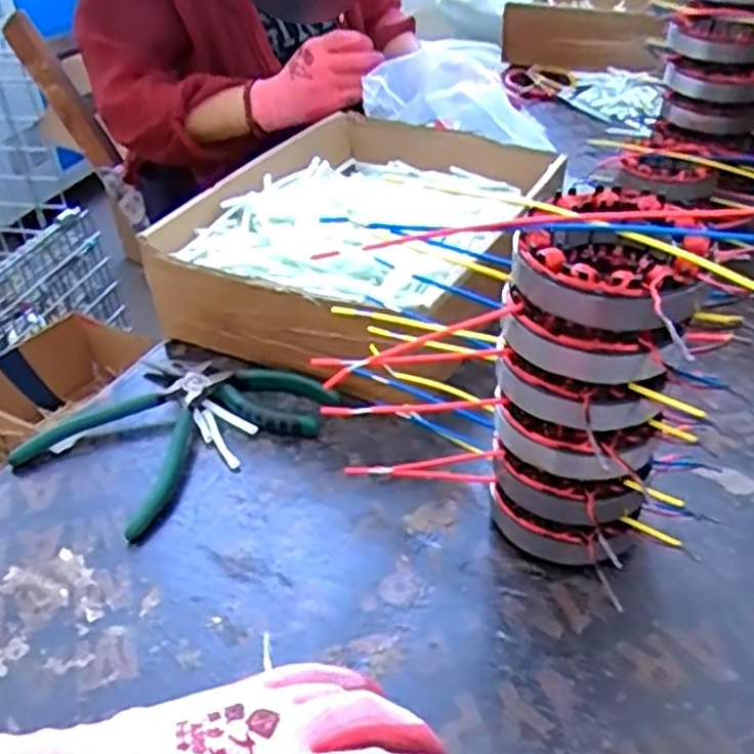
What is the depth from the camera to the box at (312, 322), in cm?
67.9
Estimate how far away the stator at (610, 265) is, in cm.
35.8
